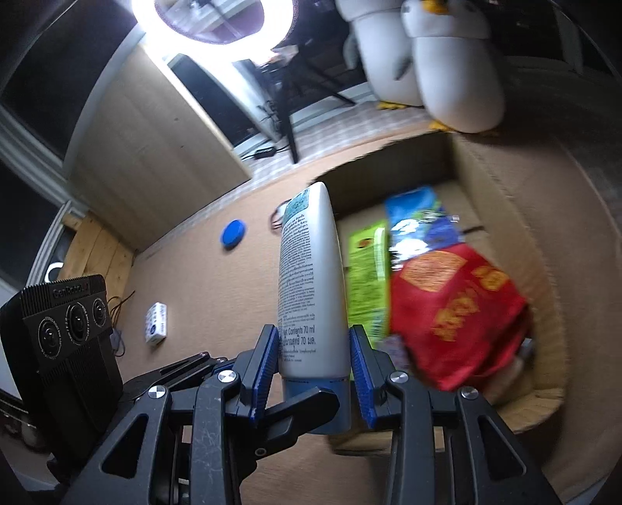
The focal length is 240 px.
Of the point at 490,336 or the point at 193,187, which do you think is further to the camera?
the point at 193,187

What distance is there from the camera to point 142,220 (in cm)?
57.7

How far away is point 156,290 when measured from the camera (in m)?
0.498

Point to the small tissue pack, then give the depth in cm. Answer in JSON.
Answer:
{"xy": [156, 328], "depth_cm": 37.9}

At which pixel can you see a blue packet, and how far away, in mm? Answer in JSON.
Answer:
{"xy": [418, 221], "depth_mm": 205}

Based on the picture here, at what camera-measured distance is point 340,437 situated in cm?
14.1

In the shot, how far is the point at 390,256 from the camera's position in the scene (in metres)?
0.209

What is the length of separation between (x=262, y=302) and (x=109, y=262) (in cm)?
75.2

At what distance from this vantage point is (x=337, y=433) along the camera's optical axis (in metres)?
0.096

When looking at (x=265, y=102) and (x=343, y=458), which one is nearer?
(x=343, y=458)

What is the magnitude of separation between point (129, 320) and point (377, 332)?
27.63 inches

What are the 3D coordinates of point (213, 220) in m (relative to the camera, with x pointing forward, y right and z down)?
(0.471, -0.208, -0.104)

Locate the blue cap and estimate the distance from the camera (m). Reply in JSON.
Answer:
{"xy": [336, 423], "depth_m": 0.097}

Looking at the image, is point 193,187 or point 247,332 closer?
point 247,332

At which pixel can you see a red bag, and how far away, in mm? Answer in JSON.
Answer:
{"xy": [455, 311], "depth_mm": 133}

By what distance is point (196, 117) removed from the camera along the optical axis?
1.148 ft

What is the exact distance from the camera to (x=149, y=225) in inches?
23.43

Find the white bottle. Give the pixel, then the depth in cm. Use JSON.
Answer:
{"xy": [311, 279], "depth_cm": 11.6}

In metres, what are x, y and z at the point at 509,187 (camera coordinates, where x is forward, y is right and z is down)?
(0.187, 0.220, -0.092)

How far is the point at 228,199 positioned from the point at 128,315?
0.477 m

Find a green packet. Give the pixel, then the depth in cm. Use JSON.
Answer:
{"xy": [367, 279], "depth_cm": 21.1}

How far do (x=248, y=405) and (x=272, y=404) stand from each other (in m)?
0.194

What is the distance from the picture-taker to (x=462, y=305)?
133 millimetres
